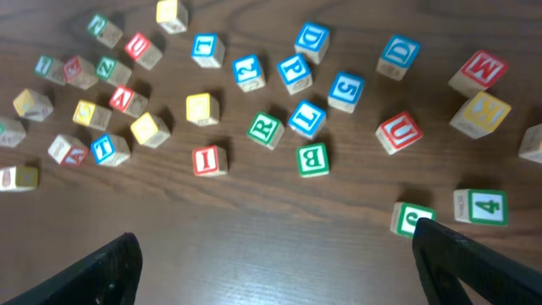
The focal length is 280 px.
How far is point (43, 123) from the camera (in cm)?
42.1
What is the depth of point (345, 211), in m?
0.298
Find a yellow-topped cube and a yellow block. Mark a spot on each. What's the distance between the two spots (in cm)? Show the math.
Yellow-topped cube: pixel (201, 104), depth ≈ 32.6 cm
Yellow block: pixel (486, 113), depth ≈ 25.4 cm
Offset across the image ≈ 28.3 cm
Depth offset = 32.6 − 25.4 = 7.2 cm
Straight-line distance = √(offset across the image² + depth offset²) = √(28.3² + 7.2²) = 29.2 cm
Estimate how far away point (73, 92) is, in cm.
41.7
